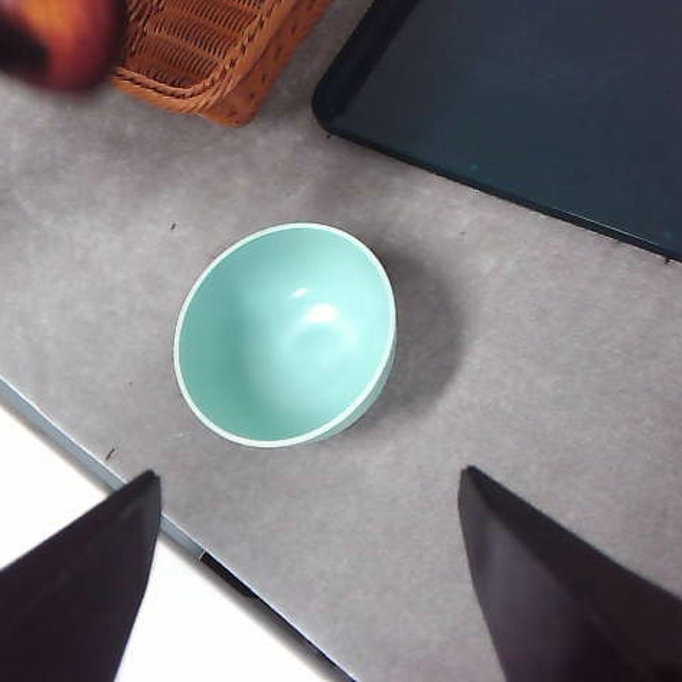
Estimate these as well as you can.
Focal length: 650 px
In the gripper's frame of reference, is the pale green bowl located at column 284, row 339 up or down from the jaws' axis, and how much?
down: 6.9 centimetres
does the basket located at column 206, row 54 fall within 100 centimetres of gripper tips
yes
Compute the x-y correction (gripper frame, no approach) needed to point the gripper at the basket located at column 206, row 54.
left: 7.4 centimetres; up: 9.1 centimetres
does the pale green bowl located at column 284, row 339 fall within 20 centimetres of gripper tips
no
